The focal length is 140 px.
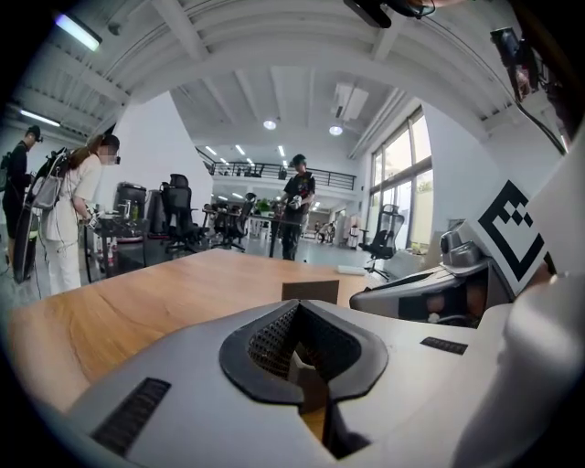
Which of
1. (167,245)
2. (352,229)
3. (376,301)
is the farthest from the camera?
(352,229)

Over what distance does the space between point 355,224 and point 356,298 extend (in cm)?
538.6

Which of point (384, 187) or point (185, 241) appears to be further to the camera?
point (384, 187)

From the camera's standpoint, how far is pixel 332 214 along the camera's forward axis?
234.01 inches

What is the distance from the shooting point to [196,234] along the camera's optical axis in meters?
1.690

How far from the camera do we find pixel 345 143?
524.3cm

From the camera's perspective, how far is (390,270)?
2.556 m

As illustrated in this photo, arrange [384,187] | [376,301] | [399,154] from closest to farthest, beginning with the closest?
[376,301], [399,154], [384,187]

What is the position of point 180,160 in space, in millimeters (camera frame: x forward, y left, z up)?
(2690, 2923, 1864)

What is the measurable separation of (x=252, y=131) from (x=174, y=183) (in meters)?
5.662

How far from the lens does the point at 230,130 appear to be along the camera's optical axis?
17.066 ft

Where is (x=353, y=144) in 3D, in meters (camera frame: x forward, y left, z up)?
(5.159, -2.549, 3.855)

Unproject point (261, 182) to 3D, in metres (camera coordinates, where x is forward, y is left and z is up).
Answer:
(5.694, 1.426, 2.203)

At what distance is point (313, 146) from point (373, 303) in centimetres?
661.3

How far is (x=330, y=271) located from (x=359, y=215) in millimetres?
5102

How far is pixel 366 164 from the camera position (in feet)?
16.068

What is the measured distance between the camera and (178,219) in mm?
1426

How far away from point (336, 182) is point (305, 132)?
100.60 inches

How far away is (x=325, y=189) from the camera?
5553 millimetres

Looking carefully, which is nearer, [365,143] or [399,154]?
[399,154]

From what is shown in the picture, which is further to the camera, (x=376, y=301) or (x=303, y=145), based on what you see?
(x=303, y=145)

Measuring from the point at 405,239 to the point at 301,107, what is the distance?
5.641 metres

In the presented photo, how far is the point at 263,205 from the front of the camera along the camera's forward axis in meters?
1.725
